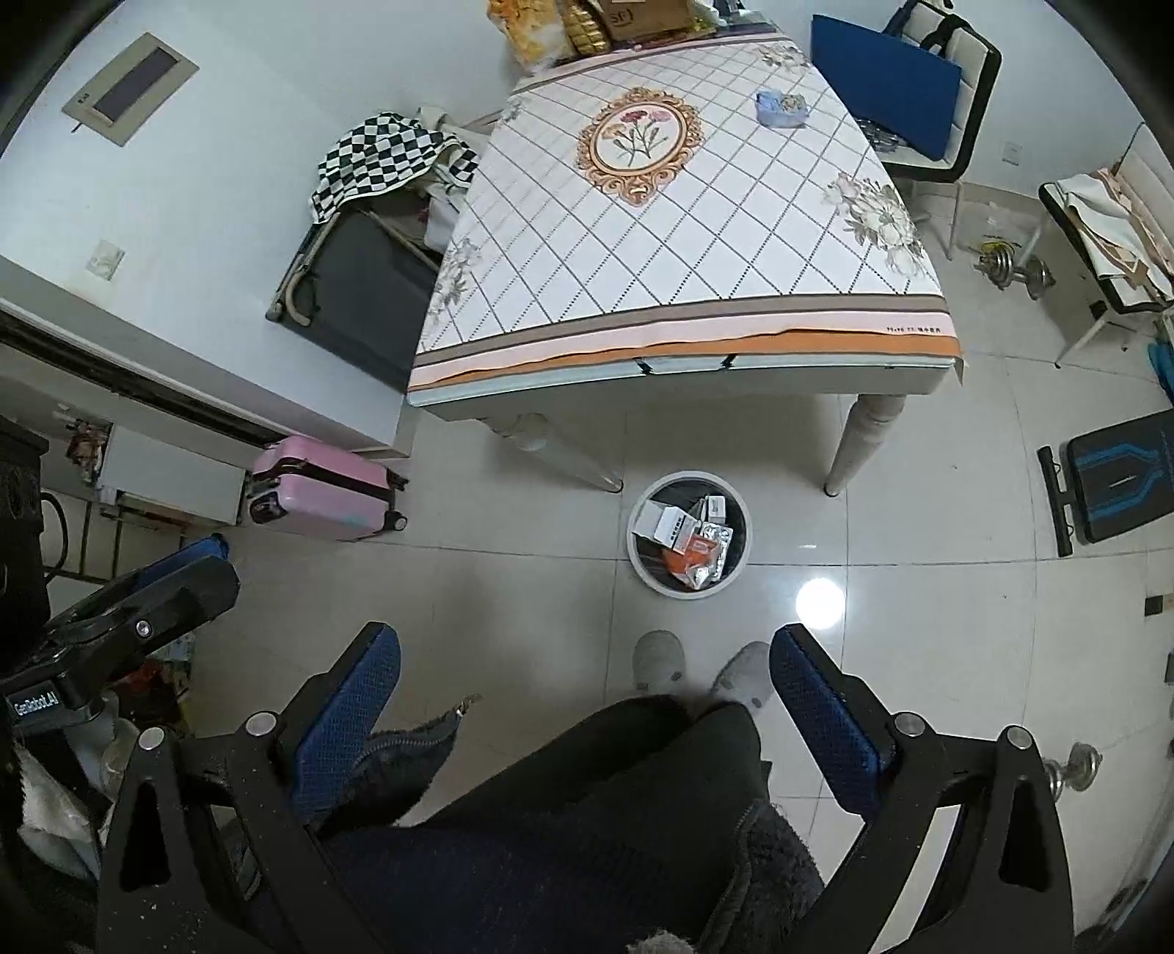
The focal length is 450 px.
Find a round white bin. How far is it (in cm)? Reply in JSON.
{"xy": [640, 569], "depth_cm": 86.0}
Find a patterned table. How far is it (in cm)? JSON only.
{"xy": [660, 249], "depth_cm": 47.6}
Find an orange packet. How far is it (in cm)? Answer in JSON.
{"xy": [690, 551], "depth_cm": 85.2}
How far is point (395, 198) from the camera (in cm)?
110.1
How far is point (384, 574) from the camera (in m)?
1.43
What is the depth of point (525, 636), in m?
1.19
